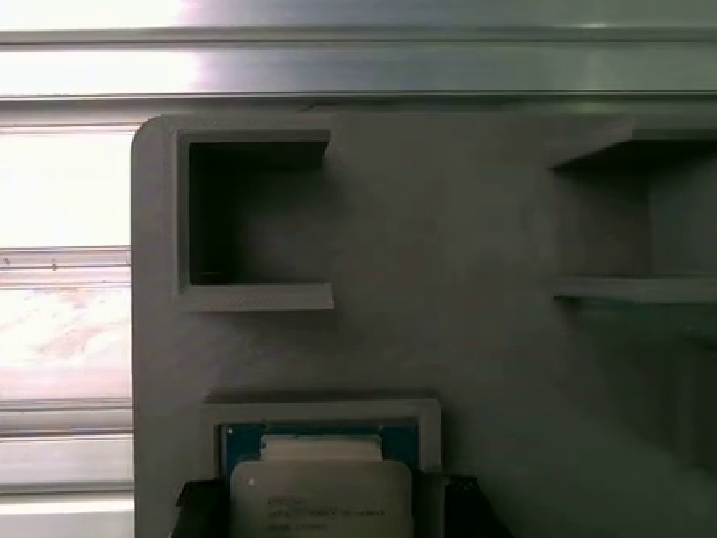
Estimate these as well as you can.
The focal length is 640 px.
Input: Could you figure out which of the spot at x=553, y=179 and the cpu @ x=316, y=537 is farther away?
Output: The spot at x=553, y=179.
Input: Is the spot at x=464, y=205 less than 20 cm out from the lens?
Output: Yes.
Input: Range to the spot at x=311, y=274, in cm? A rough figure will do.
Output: 16 cm.
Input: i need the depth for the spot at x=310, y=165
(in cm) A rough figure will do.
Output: 16 cm.
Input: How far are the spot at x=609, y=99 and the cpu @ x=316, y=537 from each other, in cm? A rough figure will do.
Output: 14 cm.
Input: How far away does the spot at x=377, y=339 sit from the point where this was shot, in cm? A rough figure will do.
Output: 17 cm.
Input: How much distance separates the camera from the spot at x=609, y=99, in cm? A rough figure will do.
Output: 18 cm.
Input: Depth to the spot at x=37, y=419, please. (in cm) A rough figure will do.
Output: 16 cm.
